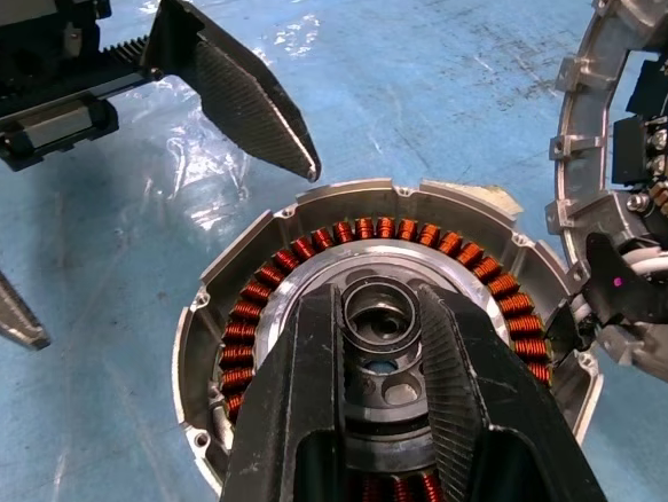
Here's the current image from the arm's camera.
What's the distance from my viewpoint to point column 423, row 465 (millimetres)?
~87 mm

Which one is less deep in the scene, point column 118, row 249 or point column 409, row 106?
point column 118, row 249

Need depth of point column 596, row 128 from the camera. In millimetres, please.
~101 mm

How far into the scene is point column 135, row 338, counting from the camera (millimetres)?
~144 mm

